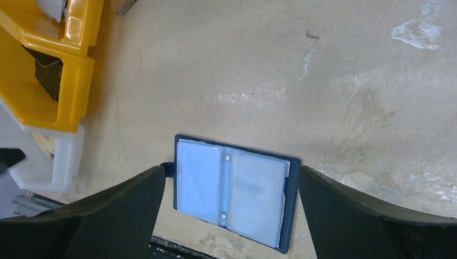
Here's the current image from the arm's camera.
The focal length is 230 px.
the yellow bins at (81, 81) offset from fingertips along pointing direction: 19.3 cm
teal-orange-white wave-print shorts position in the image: No teal-orange-white wave-print shorts visible
